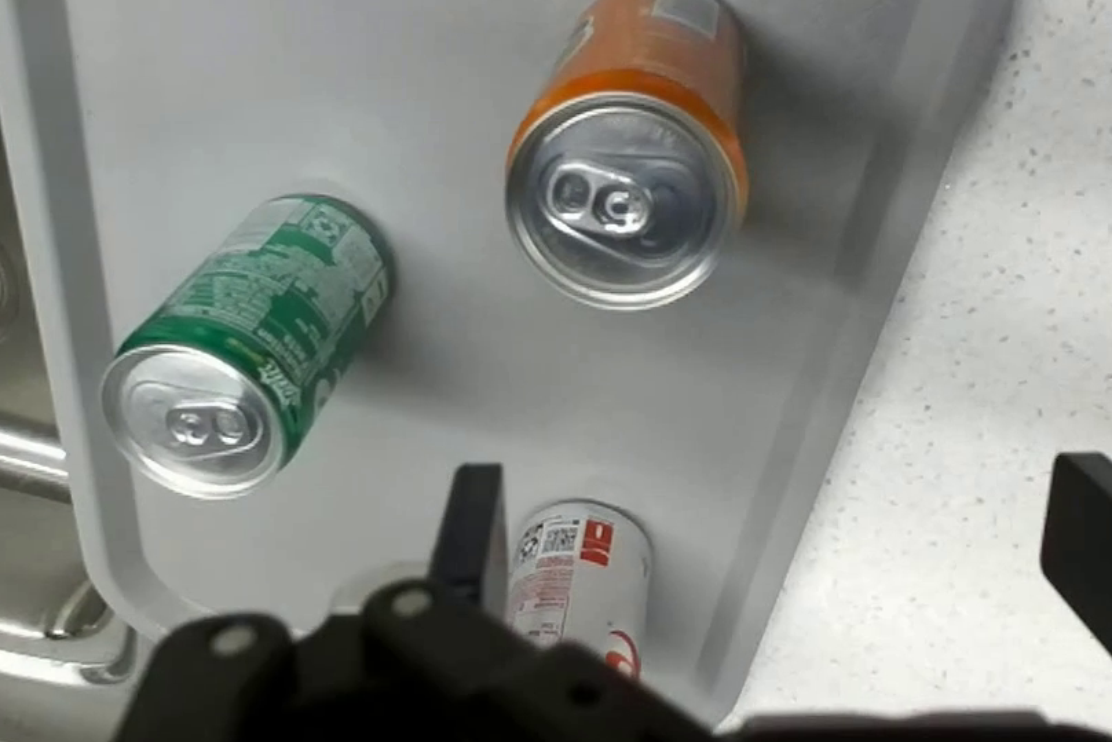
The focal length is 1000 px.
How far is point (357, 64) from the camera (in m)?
0.327
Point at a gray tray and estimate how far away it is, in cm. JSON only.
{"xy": [256, 50], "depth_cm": 33.0}
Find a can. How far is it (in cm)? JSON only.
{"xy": [231, 359], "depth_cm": 27.4}
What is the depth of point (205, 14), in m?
0.326
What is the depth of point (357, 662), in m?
0.110
